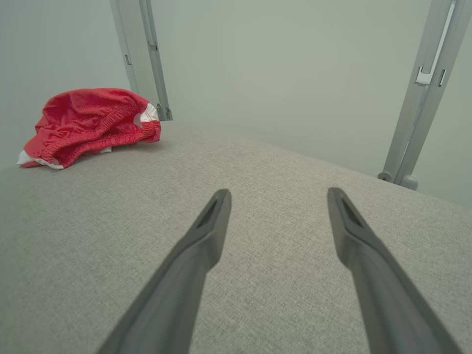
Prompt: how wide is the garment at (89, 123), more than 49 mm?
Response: yes

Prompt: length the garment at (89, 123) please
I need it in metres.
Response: 0.216

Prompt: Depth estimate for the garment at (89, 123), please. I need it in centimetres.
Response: 40.6

